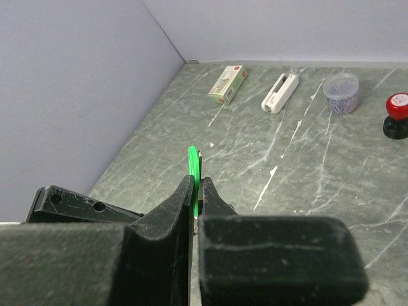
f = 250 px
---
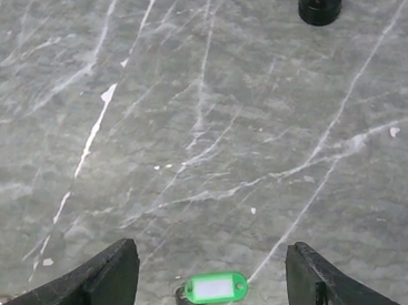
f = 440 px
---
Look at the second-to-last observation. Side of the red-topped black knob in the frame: right.
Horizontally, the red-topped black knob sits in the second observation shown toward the right.
